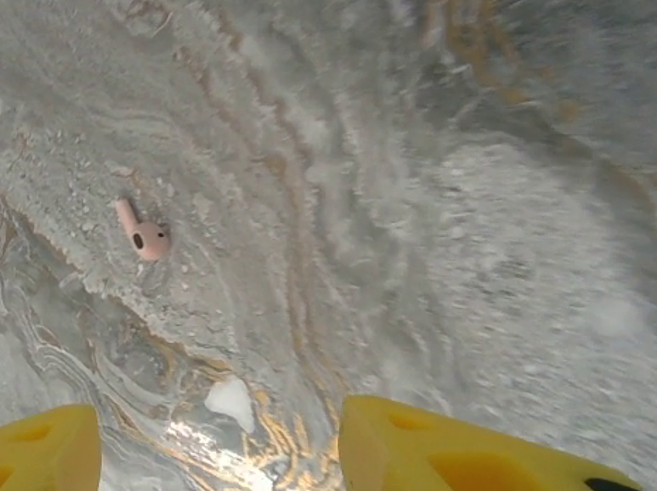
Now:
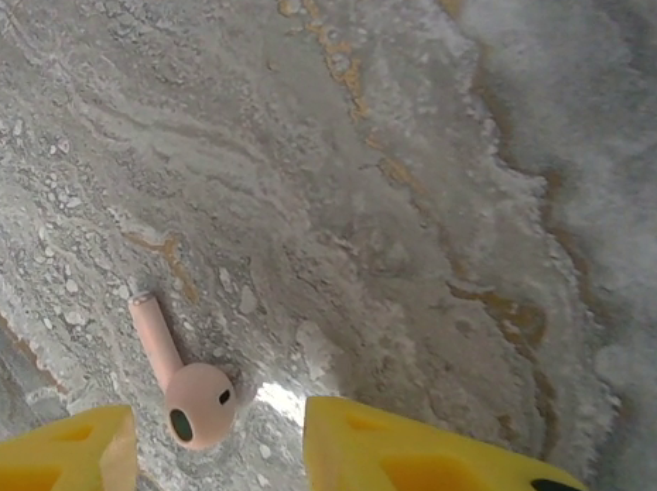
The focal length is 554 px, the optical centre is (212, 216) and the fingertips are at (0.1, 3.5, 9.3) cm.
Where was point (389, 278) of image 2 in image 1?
[227, 162]
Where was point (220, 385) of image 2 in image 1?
[158, 230]
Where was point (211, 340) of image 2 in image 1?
[155, 216]
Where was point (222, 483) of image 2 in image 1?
[165, 295]
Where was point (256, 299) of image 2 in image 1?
[174, 188]
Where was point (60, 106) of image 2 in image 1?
[80, 118]
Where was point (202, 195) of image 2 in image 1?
[147, 144]
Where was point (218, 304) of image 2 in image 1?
[157, 196]
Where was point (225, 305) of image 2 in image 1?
[160, 195]
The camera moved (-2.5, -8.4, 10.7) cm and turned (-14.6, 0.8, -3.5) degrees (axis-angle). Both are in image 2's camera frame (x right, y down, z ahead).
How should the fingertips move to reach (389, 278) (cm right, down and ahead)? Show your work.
In image 1: (227, 162)
Lens distortion: small
With the camera's turn undone = (227, 162) rotated by (14.6, -0.8, 3.5) degrees = (228, 14)
Shift in y = 14 − 278 = -264 px
Pixels from centre = 14 − 216 = -202 px
Depth = (focal length × move down − pixels from centre × move ahead) ÷ shift = (554 × (-8.4) − (-202) × 10.7) ÷ (-264) = (-4653.6 − (-2161.4)) ÷ (-264) = -2492.2 ÷ (-264) = 9.4 cm
Right of the camera = (x − centre x) × depth ÷ focal length = (389 − 212) × 9.4 ÷ 554 = 3.0 cm
Down from the camera = (y − centre y) × depth ÷ focal length = (278 − 216) × 9.4 ÷ 554 = 1.1 cm
Offset = (right, down, depth) − fingertips = (3.0, 1.1, 9.4) − (0.1, 3.5, 9.3) = (2.9, -2.4, 0.1) cm
Between the fingers? no
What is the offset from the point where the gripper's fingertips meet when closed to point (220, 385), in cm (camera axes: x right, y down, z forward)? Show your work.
In image 1: (158, 230)
Lens distortion: small
With the camera's turn undone = (158, 230) rotated by (14.6, -0.8, 3.5) degrees = (152, 83)
Shift in y = 83 − 385 = -302 px
Pixels from centre = 83 − 216 = -133 px
Depth = (focal length × move down − pixels from centre × move ahead) ÷ shift = (554 × (-8.4) − (-133) × 10.7) ÷ (-302) = (-4653.6 − (-1423.1)) ÷ (-302) = -3230.5 ÷ (-302) = 10.7 cm
Right of the camera = (x − centre x) × depth ÷ focal length = (220 − 212) × 10.7 ÷ 554 = 0.2 cm
Down from the camera = (y − centre y) × depth ÷ focal length = (385 − 216) × 10.7 ÷ 554 = 3.3 cm
Offset = (right, down, depth) − fingertips = (0.2, 3.3, 10.7) − (0.1, 3.5, 9.3) = (0.1, -0.2, 1.4) cm
Between the fingers? maybe
